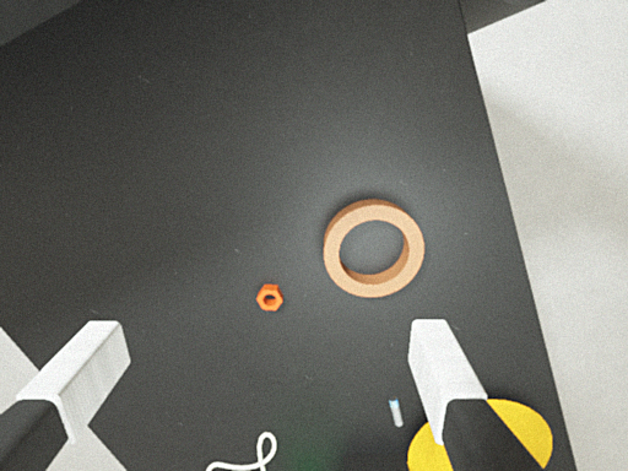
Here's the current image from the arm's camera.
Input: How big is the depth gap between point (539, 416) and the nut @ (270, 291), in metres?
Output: 0.064 meters.
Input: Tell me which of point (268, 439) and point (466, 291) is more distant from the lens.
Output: Point (268, 439).
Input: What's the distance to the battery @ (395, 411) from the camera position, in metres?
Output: 0.479 meters.
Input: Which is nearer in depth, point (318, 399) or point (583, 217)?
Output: Point (318, 399).
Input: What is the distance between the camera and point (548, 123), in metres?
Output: 0.987 meters.
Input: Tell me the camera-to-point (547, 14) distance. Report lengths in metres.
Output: 0.895 meters.
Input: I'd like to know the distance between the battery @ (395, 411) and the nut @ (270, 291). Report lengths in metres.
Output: 0.243 meters.
